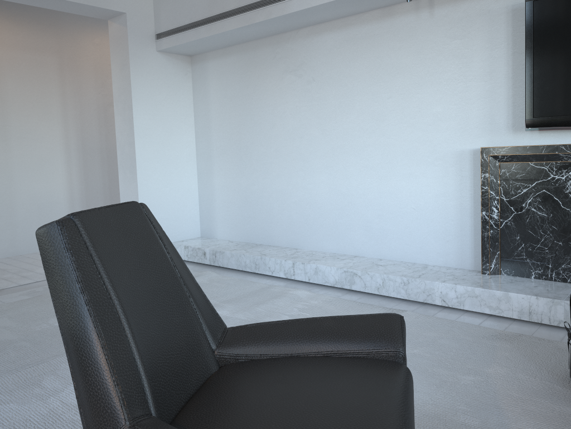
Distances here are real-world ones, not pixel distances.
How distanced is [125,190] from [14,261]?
4.60ft

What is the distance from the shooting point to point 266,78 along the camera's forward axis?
4105 mm

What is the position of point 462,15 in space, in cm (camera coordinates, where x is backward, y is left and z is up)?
(-302, -108, 109)

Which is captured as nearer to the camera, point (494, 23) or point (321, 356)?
point (321, 356)

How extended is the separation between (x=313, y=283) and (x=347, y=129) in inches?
45.0

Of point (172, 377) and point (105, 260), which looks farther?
point (172, 377)

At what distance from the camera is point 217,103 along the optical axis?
14.8 ft

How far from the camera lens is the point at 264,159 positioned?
4204 millimetres

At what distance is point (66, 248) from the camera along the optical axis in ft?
3.38

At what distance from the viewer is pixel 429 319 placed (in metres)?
2.68

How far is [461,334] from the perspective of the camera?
8.05 ft

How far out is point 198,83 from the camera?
184 inches

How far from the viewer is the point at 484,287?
272cm

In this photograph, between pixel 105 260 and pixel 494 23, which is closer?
pixel 105 260

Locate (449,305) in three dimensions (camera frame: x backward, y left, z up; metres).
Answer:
(-2.83, -0.94, -0.64)

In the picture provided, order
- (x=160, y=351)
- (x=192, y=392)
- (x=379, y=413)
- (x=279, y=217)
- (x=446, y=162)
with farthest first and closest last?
(x=279, y=217) → (x=446, y=162) → (x=192, y=392) → (x=160, y=351) → (x=379, y=413)

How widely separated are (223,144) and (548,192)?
2731mm

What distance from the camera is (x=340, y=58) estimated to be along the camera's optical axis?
3.61 meters

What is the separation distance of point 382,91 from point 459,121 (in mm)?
591

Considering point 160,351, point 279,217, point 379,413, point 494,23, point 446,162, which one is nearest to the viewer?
point 379,413

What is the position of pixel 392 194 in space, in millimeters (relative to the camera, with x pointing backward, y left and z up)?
(-3436, -746, 0)

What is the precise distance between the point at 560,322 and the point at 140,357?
2200mm

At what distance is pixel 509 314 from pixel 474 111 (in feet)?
3.97
